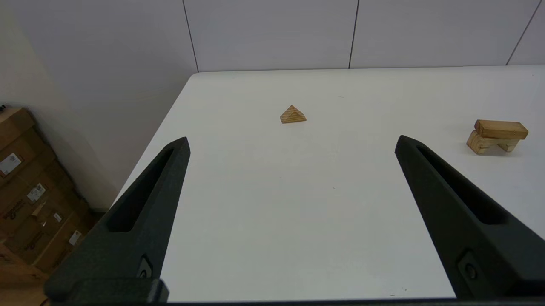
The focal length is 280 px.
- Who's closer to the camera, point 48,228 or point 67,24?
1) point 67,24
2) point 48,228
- 1
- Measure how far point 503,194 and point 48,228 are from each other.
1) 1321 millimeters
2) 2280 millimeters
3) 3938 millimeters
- 1
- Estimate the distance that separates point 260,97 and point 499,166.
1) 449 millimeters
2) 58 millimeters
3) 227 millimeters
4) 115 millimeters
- 1
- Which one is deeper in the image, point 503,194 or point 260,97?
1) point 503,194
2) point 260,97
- 2
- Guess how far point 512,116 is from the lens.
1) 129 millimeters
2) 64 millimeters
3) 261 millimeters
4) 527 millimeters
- 4
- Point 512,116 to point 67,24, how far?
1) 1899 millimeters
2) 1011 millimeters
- 2
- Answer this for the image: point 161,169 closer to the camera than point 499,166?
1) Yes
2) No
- 1
